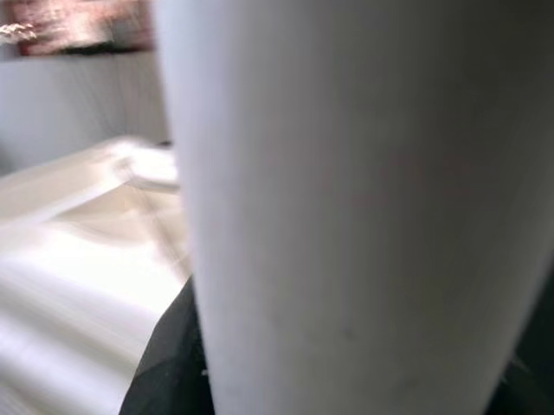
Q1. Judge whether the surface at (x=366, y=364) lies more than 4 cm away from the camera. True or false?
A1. true

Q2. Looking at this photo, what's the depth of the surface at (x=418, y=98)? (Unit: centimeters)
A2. approx. 4.1 cm

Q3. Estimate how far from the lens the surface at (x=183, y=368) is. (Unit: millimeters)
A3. approx. 60 mm

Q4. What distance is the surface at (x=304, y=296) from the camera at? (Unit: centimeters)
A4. approx. 5.2 cm

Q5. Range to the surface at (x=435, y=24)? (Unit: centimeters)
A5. approx. 3.8 cm

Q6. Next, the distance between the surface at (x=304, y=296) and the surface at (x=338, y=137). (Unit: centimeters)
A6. approx. 2.4 cm

